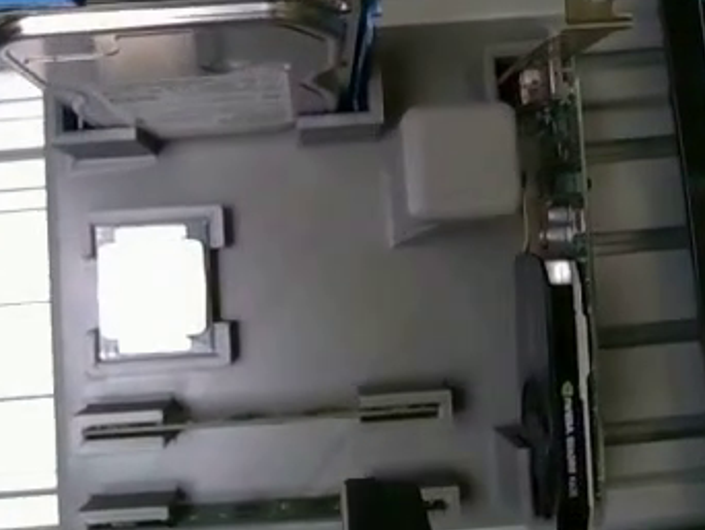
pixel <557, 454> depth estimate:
269 millimeters
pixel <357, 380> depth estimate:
336 millimeters
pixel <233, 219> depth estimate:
335 millimeters
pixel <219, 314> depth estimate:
334 millimeters
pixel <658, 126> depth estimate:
354 millimeters
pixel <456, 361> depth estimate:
338 millimeters
